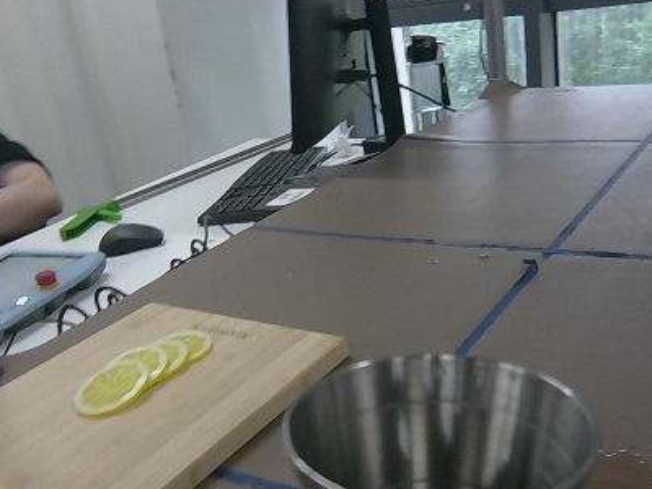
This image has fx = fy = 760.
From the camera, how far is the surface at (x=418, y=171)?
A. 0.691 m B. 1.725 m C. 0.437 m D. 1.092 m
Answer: D.
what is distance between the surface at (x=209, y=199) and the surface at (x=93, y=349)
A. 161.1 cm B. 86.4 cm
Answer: B.
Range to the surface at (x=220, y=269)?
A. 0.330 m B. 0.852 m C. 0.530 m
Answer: B.
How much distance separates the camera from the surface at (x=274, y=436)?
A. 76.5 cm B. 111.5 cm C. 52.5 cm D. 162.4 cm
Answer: C.
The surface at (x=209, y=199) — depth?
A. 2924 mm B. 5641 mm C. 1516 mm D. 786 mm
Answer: C.
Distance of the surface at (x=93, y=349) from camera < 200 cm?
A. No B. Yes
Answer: B.
